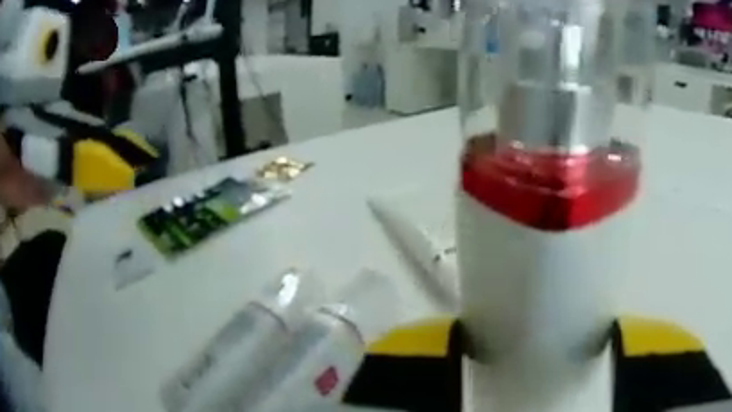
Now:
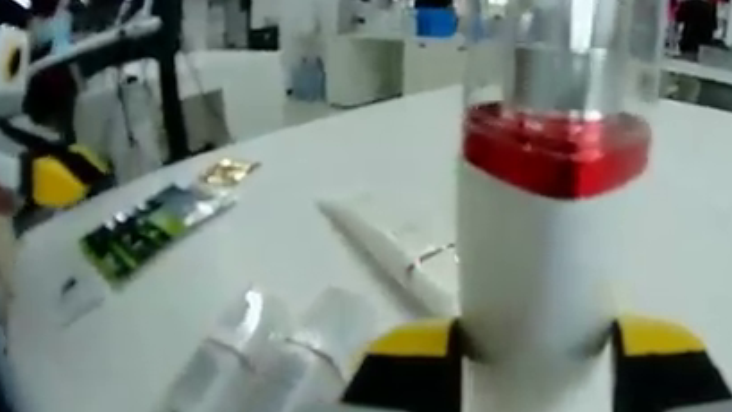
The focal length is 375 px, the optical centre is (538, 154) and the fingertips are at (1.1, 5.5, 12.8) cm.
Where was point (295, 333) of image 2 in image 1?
[328, 304]
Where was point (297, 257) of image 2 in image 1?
[341, 243]
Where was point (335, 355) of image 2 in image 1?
[360, 324]
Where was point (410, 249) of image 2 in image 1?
[437, 243]
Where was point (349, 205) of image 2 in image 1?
[394, 201]
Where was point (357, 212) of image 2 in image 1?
[398, 208]
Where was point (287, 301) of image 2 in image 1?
[324, 279]
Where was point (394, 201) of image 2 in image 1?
[436, 200]
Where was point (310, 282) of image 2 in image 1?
[349, 263]
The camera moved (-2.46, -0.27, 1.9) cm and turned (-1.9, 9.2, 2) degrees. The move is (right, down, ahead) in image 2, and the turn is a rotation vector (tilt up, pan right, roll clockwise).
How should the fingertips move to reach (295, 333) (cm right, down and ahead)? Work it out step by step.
Match in image 1: (328, 304)
Lens distortion: too large to triangulate
Depth: about 14.9 cm
Right of the camera: about -12.7 cm
Down from the camera: about 9.4 cm
Offset = (right, down, depth) - fingertips = (-12.7, 9.4, 14.9) - (1.1, 5.5, 12.8) = (-13.8, 3.9, 2.1) cm
Is that point where the fingertips would close? no
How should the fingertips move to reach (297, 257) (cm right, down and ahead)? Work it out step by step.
Match in image 1: (341, 243)
Lens distortion: too large to triangulate
Depth: about 21.4 cm
Right of the camera: about -16.6 cm
Down from the camera: about 7.1 cm
Offset = (right, down, depth) - fingertips = (-16.6, 7.1, 21.4) - (1.1, 5.5, 12.8) = (-17.7, 1.6, 8.6) cm
Is that point where the fingertips would close? no
